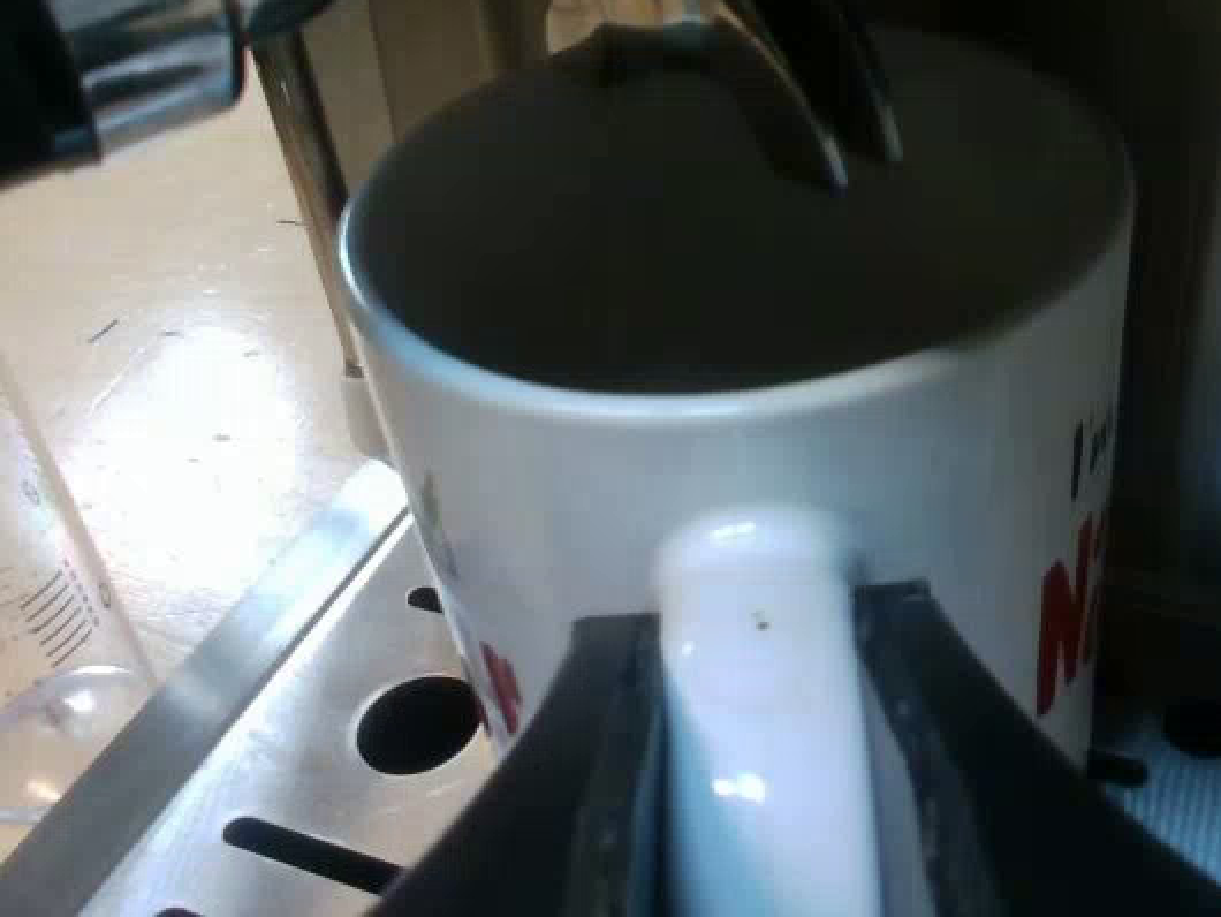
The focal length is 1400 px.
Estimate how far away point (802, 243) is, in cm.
12.9
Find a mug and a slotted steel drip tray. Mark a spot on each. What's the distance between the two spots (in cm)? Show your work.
Mug: pixel (715, 392), depth ≈ 11.8 cm
Slotted steel drip tray: pixel (314, 745), depth ≈ 21.1 cm
Offset across the image ≈ 8.2 cm
Depth offset = 21.1 - 11.8 = 9.3 cm
Total distance = √(offset across the image² + depth offset²) = √(8.2² + 9.3²) = 12.4 cm
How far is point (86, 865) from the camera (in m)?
0.200
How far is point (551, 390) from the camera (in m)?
0.116
